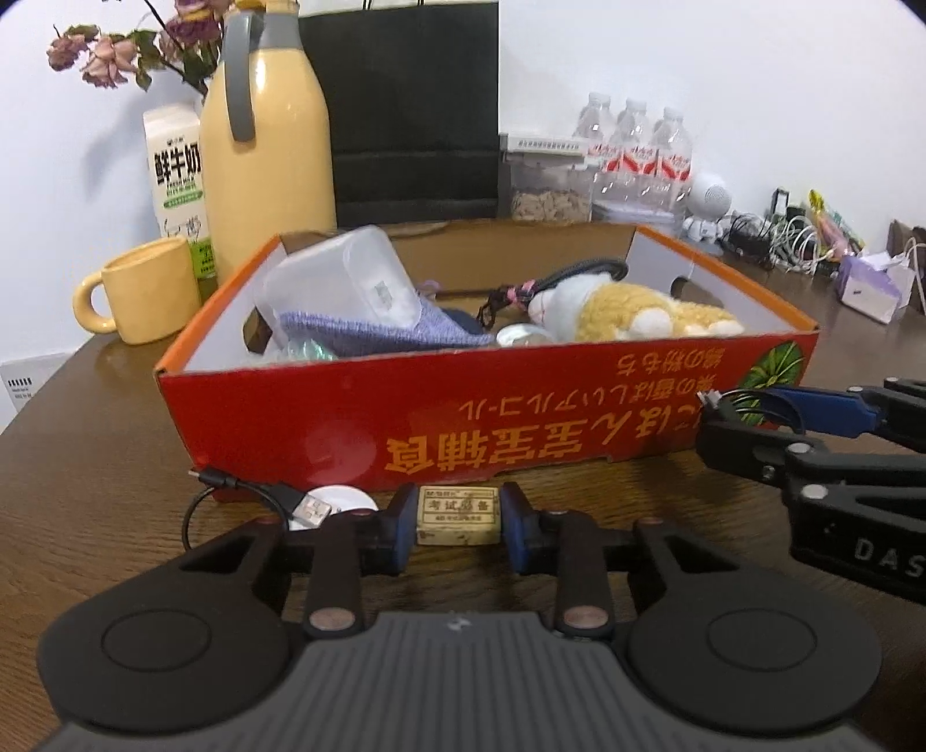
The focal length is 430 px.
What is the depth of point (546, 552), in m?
0.095
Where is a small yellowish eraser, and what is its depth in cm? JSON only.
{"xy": [455, 515], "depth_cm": 14.1}
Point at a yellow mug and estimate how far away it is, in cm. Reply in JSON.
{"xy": [152, 291], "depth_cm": 30.1}
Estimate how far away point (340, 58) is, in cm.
39.0
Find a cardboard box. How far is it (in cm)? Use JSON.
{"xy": [384, 421], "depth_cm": 16.0}
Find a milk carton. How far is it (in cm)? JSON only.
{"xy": [172, 129], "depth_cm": 35.2}
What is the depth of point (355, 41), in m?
0.381
